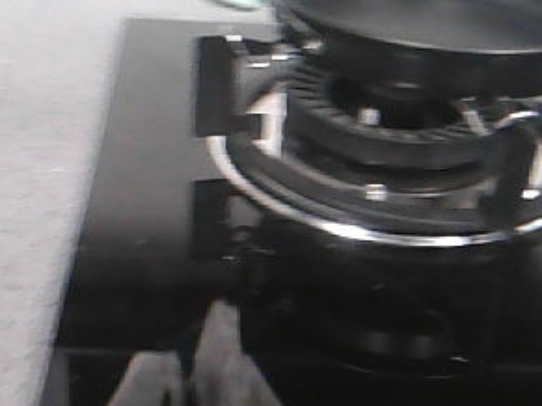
Camera distance of point 287,157? 43.3 cm
Can you tell me whether point 157,246 or point 349,401 is closer to the camera? point 349,401
Which has more distance from the camera: point 453,116 or point 190,81? point 190,81
